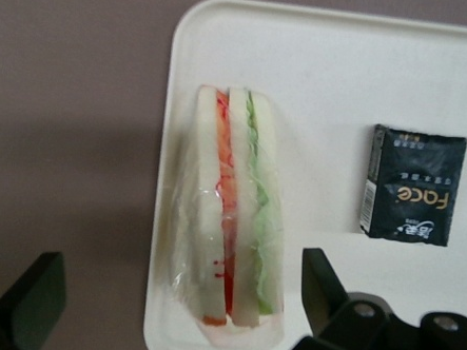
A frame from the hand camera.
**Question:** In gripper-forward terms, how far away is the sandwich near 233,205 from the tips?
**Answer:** 2.0 inches

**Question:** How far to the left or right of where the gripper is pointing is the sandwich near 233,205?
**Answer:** 0.4 inches to the right

